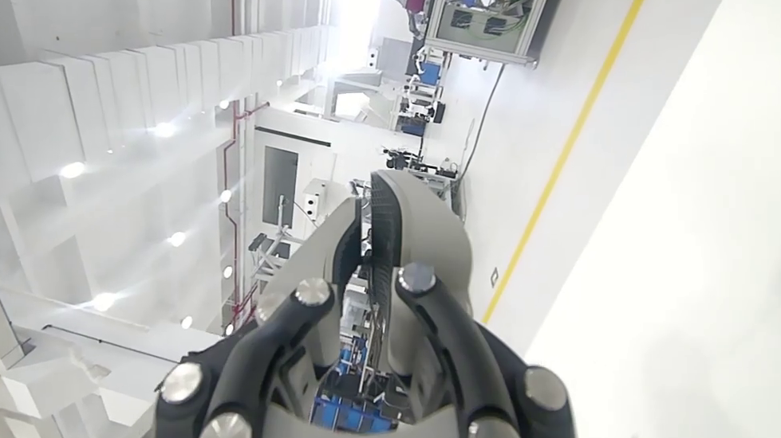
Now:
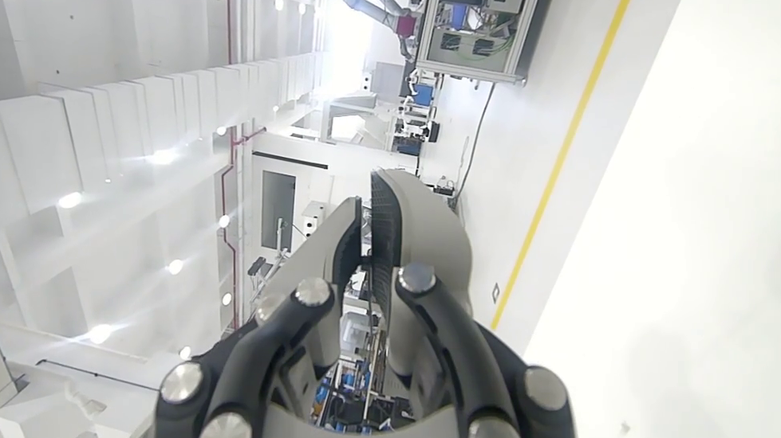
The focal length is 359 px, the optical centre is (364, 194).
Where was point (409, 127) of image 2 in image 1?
[414, 107]
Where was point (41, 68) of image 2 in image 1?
[40, 34]
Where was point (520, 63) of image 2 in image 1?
[532, 44]
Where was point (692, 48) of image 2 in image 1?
[738, 37]
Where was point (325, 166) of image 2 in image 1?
[328, 144]
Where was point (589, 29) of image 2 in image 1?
[608, 10]
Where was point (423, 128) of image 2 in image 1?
[428, 108]
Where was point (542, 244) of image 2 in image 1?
[544, 231]
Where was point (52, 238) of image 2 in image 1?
[55, 207]
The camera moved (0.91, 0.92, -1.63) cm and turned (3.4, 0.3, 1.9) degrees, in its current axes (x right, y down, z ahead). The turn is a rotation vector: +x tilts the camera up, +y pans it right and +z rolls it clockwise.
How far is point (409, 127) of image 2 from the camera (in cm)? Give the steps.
In image 1: (414, 107)
Lens distortion: small
With the camera's turn undone = (414, 107) rotated by (-3.4, -0.3, -1.9) degrees = (409, 128)
Shift in y = 128 − 127 = 1 px, too small to triangulate
Depth by eye ≈ 871.5 cm
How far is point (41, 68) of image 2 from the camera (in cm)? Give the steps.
In image 1: (40, 34)
Lens distortion: small
With the camera's turn undone = (40, 34) rotated by (-3.4, -0.3, -1.9) degrees = (39, 69)
Shift in x = 39 − 41 = -2 px, too small to triangulate
Depth by eye ≈ 438.7 cm
